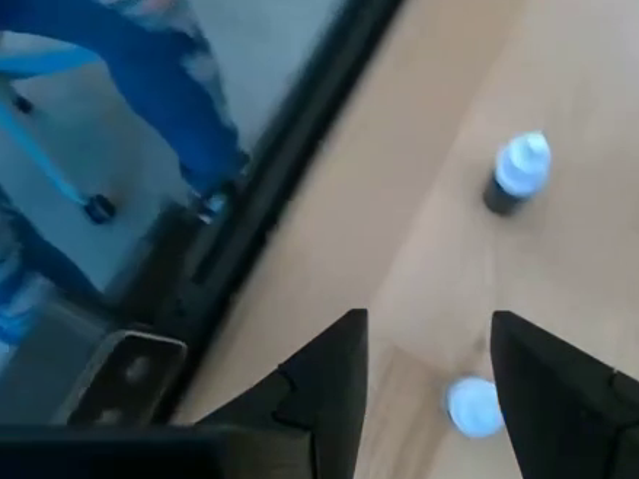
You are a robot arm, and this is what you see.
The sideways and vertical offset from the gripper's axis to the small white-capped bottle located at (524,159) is 0.035 m to the right and 0.029 m up.
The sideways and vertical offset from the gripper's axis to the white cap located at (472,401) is 0.014 m to the right and 0.037 m down.
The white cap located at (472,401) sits 0.143 m from the camera.
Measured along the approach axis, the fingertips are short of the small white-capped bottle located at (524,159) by 0.066 m.
